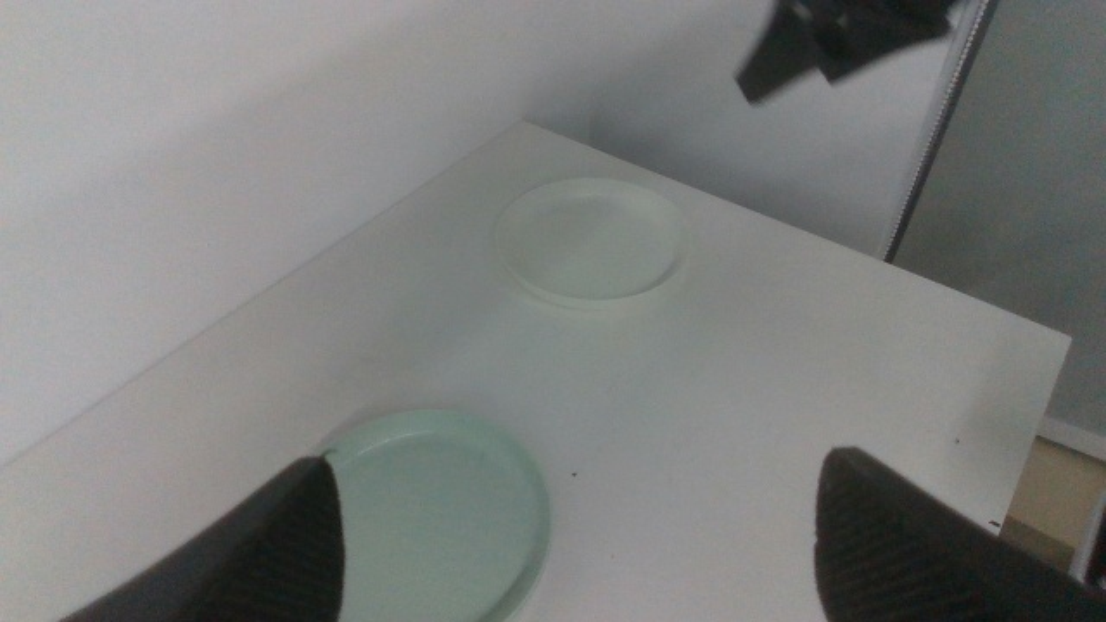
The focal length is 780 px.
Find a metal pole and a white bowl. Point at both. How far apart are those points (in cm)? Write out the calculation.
Metal pole: pixel (942, 120), depth: about 79.8 cm
White bowl: pixel (588, 242), depth: about 78.2 cm
Difference across the image: about 38.1 cm
Depth difference = 79.8 - 78.2 = 1.6 cm
Distance = sqrt(difference across the image^2 + depth difference^2) = sqrt(38.1^2 + 1.6^2) = 38.1 cm
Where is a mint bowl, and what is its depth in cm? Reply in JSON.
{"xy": [432, 536], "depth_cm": 56.8}
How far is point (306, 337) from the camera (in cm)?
71.4
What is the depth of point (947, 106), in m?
0.79
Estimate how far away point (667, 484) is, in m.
0.58
